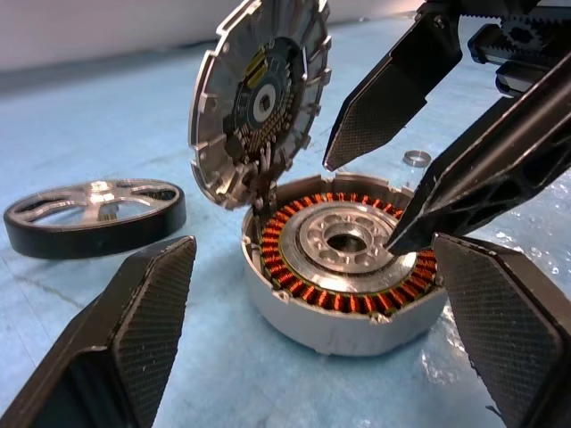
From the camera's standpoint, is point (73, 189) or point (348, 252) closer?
point (348, 252)

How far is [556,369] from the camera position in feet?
0.191

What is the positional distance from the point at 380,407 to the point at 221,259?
0.104 meters

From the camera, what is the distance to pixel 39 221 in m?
0.173

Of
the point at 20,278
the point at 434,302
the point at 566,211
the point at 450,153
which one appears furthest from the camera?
the point at 566,211

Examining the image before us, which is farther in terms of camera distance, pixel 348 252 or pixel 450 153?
pixel 348 252

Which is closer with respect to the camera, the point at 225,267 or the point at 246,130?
the point at 246,130

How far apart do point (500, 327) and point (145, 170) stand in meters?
0.249

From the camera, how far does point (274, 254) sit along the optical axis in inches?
6.11

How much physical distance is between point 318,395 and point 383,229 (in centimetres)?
7.7

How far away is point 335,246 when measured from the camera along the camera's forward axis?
16.1 cm

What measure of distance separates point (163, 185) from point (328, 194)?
9.8cm

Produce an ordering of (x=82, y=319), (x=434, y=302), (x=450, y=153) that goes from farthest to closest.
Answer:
(x=434, y=302) > (x=450, y=153) > (x=82, y=319)

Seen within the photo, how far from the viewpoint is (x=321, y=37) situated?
0.485 ft

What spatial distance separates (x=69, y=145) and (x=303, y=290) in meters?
0.264

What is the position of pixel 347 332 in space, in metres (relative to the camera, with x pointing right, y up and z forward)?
(0.023, -0.041, 0.125)

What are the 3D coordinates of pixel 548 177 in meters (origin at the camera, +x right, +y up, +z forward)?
(0.067, 0.010, 0.087)

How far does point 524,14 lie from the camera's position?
116 millimetres

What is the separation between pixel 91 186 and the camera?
0.188m

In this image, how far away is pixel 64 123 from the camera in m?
0.340

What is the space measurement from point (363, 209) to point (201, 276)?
0.292 feet

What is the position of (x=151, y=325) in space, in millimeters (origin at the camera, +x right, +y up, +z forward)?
(-27, -23, 73)

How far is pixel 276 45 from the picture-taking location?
13.1 cm
